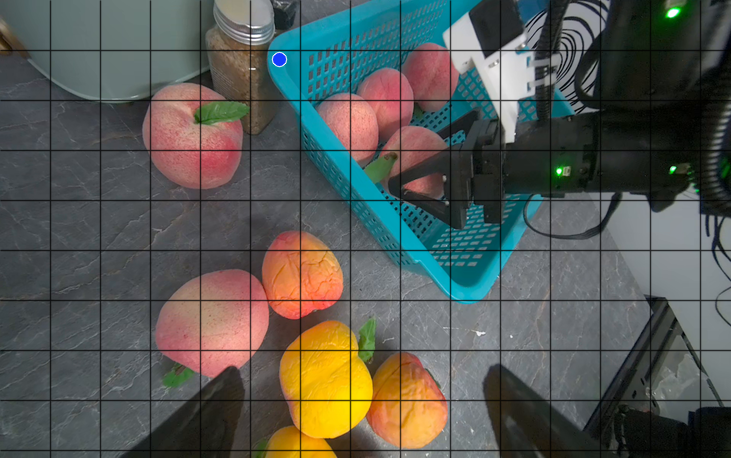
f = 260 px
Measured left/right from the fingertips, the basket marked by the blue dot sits 65 millimeters to the left.
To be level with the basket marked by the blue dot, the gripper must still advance 173 millimeters.
